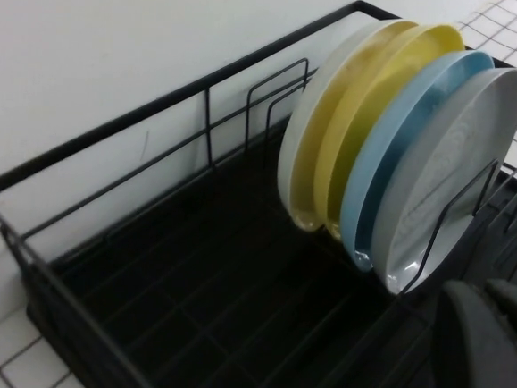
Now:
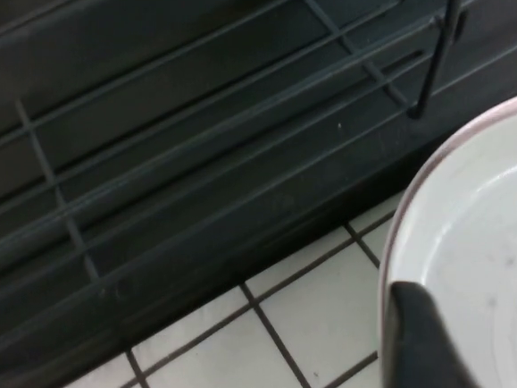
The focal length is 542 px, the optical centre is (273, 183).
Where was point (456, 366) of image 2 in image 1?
on the gripper
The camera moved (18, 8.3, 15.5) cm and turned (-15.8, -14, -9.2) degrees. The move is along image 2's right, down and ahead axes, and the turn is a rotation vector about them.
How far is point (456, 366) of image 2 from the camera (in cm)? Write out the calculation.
In image 1: it moves with the camera, so can't triangulate
Depth ≈ 8.0 cm
